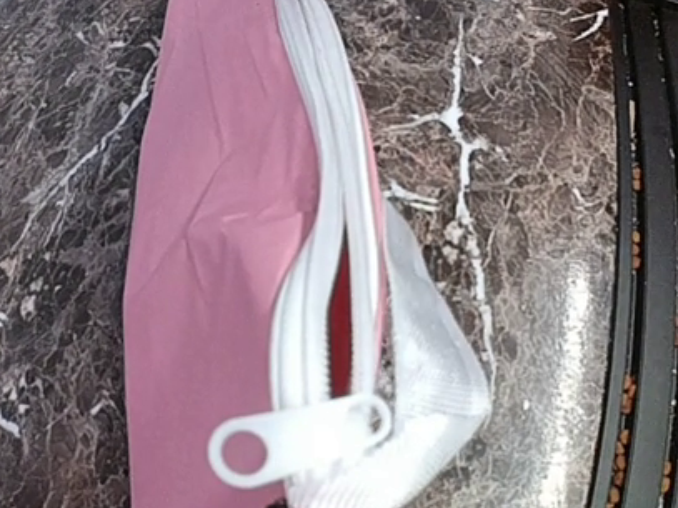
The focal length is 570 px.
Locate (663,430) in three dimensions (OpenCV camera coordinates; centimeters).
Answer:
(17.1, 9.4, 25.9)

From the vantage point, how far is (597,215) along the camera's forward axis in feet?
1.044

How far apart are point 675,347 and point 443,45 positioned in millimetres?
254

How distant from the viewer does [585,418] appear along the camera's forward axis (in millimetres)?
266

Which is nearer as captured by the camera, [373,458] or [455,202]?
[373,458]

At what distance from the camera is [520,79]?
1.210 feet

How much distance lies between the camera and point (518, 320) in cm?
29.3

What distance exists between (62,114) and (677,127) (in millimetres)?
443

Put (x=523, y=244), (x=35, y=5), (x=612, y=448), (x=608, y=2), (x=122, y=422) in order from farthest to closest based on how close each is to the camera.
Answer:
(x=35, y=5) → (x=608, y=2) → (x=523, y=244) → (x=122, y=422) → (x=612, y=448)

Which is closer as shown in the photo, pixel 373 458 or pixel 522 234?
pixel 373 458

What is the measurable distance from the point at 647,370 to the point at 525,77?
0.211 metres

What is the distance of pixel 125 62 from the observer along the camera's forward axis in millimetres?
401

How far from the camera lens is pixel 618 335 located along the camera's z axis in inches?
11.22

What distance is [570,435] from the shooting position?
0.264 metres

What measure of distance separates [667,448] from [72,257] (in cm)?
35.9

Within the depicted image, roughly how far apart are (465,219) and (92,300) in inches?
8.72

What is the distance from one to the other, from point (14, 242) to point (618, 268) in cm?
37.5

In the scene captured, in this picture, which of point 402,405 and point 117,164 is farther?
point 117,164

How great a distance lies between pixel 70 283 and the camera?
318 mm

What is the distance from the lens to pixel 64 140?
36.9 centimetres

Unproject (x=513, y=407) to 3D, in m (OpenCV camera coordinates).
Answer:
(0.088, 0.078, 0.273)

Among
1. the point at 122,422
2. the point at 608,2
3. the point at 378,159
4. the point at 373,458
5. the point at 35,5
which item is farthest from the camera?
the point at 35,5

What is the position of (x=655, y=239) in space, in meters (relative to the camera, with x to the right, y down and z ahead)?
(0.190, -0.007, 0.308)
